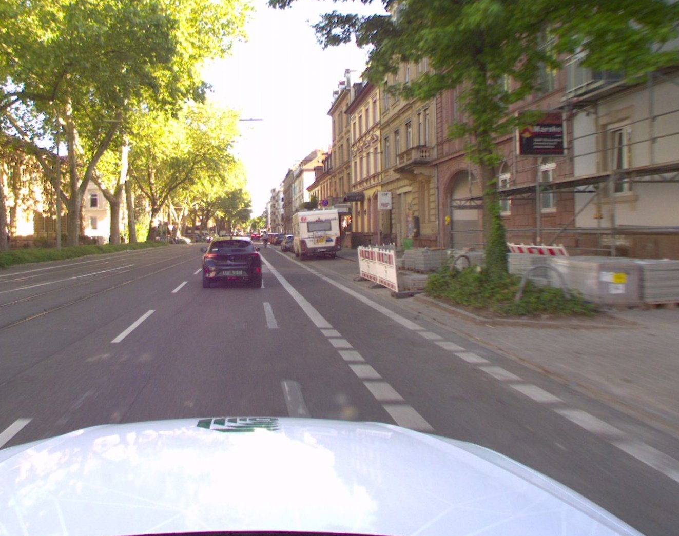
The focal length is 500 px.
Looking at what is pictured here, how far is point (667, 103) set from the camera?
489 inches

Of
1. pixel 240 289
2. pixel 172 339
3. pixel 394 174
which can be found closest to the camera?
pixel 172 339

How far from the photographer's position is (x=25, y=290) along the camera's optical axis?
42.1ft

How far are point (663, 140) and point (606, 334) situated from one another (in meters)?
6.96

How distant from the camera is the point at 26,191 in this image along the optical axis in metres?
45.1

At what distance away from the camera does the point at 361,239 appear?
135 feet

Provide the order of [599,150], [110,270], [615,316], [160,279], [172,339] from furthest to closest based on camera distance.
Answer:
[110,270] > [160,279] > [599,150] > [615,316] > [172,339]

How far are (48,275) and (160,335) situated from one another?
13.6m

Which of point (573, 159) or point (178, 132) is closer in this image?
point (573, 159)

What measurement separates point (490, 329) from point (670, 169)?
5826mm

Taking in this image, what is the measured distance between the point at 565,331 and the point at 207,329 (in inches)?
206

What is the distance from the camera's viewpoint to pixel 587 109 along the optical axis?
14.9m

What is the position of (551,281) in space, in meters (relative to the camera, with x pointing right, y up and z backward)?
(3.77, -0.20, -10.45)

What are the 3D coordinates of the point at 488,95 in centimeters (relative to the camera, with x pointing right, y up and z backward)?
(259, 312, -966)

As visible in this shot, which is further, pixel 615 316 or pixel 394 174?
pixel 394 174

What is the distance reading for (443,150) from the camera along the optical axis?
24562mm

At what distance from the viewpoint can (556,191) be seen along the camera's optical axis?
13882 millimetres

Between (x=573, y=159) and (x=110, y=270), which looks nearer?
(x=573, y=159)

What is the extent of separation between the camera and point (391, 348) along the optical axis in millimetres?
7170

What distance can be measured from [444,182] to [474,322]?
54.3ft

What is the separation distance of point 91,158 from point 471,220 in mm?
30847

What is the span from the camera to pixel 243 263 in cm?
1321

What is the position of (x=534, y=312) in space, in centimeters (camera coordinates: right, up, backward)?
(298, -66, -897)
